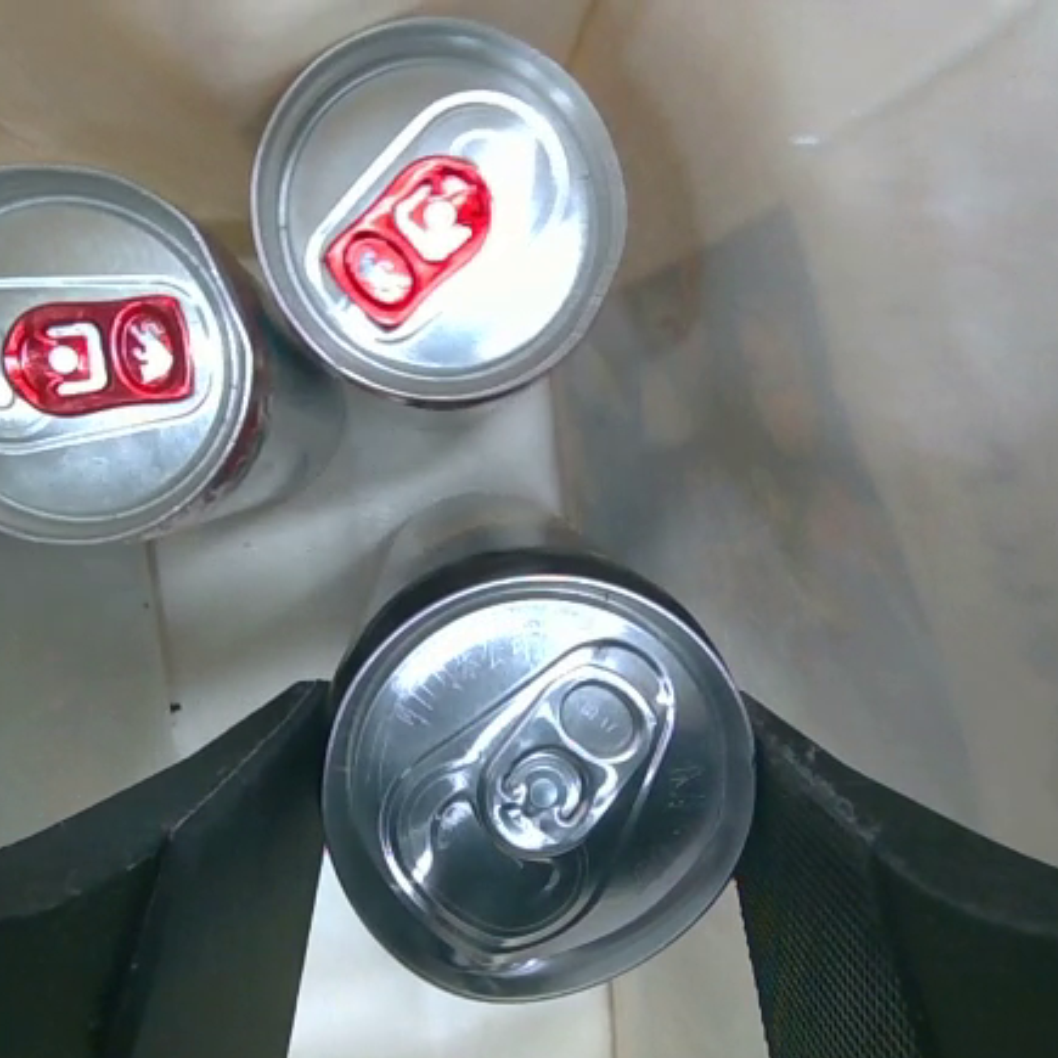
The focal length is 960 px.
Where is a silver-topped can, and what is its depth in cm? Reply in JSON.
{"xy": [439, 188], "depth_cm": 13.1}
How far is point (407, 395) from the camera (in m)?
0.135
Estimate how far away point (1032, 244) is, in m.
0.080
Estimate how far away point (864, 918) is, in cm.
8.3
